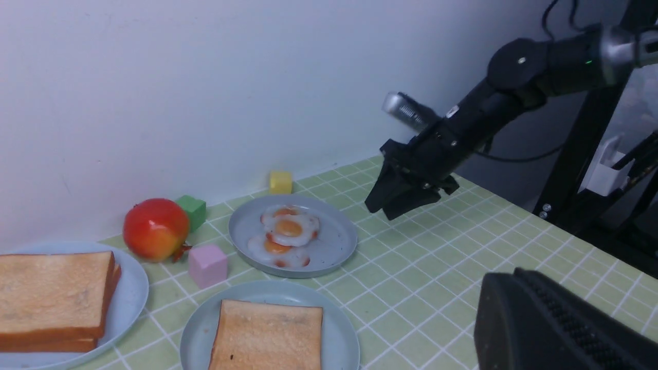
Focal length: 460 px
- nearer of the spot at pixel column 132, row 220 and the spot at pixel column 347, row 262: The spot at pixel column 132, row 220.
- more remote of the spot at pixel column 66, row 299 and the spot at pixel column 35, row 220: The spot at pixel column 35, row 220.
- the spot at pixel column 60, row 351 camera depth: 18 inches.
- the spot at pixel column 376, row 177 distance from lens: 35 inches.
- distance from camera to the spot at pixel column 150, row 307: 21 inches.
